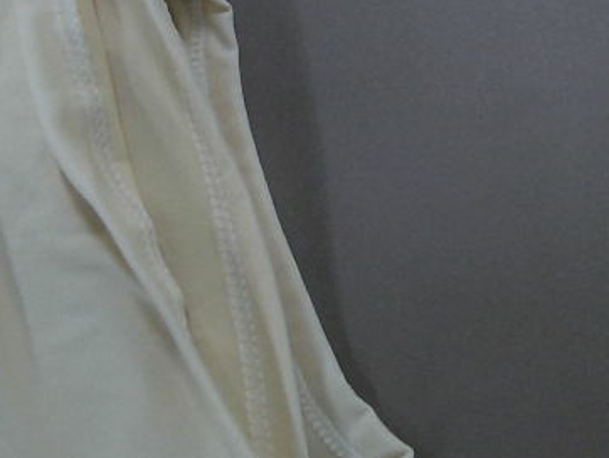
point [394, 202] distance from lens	9.4 in
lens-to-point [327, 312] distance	9.4 in
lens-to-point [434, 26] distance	9.5 in
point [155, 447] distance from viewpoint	9.4 in
